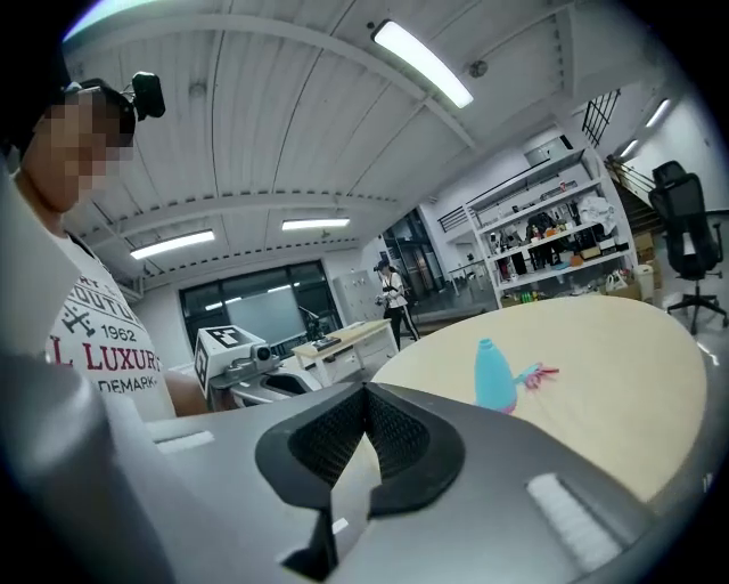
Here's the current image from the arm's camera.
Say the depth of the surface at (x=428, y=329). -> 3310 millimeters
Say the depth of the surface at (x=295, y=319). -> 4014 millimeters
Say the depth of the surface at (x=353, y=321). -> 3996 millimeters
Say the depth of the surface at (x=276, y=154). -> 1434 millimeters
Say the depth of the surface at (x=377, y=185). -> 2647 millimeters
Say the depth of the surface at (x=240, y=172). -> 1439 millimeters
